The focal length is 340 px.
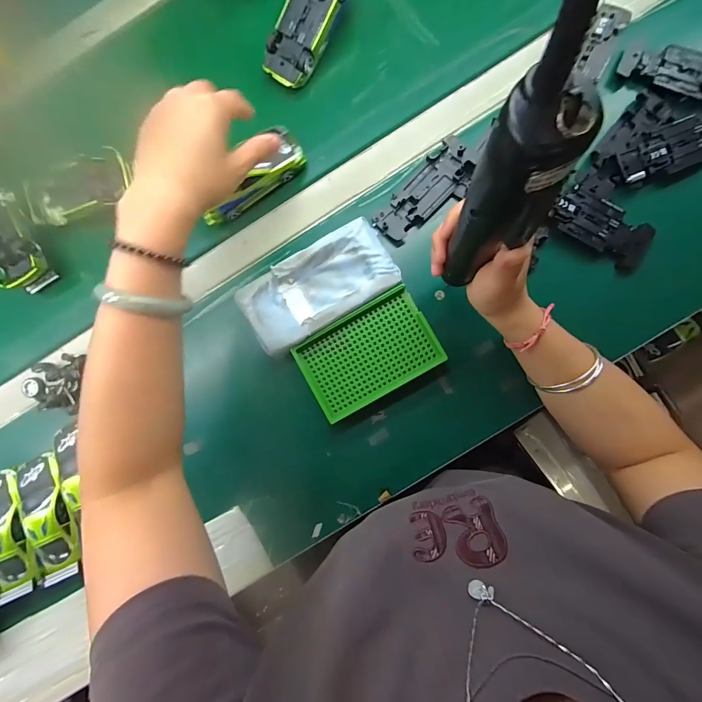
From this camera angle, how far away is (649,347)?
544 millimetres

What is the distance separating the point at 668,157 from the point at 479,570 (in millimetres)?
429

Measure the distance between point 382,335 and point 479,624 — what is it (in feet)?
0.798

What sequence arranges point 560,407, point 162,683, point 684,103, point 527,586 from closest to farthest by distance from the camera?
point 162,683
point 527,586
point 560,407
point 684,103

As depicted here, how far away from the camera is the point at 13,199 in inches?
15.44

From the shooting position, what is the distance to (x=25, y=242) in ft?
1.253

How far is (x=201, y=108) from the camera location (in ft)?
0.795

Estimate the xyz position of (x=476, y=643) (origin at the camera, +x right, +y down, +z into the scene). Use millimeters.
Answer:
(68, 159, 183)

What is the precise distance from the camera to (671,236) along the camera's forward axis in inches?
14.65

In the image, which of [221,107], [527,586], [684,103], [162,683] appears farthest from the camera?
[684,103]

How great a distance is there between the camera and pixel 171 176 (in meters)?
0.235

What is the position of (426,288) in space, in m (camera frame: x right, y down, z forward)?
(0.084, -0.069, 0.373)

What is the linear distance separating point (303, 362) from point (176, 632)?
227 mm

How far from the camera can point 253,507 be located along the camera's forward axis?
377mm

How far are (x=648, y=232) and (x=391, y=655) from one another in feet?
1.420

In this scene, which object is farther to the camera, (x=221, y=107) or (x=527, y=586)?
(x=221, y=107)

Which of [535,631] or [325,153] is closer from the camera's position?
[535,631]

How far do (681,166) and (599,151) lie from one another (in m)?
0.081

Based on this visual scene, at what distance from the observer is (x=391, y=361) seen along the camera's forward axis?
35.7 cm

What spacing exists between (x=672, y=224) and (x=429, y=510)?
39.0cm

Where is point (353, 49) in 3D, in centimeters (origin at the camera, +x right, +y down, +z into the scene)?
(0.2, -35.6, 39.7)

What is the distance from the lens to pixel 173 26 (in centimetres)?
39.8
